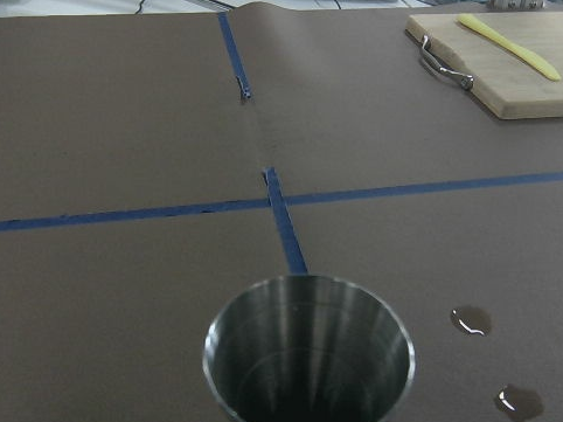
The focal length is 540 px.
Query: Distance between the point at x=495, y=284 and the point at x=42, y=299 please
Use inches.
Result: The vector from the point at x=495, y=284 to the point at x=42, y=299 has a length of 9.7 in.
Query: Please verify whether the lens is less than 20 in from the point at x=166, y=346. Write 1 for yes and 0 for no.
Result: 1
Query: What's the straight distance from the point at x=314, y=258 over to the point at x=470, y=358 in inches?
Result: A straight line from the point at x=314, y=258 to the point at x=470, y=358 would be 3.9 in long.
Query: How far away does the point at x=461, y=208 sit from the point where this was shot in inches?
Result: The point at x=461, y=208 is at a depth of 14.2 in.
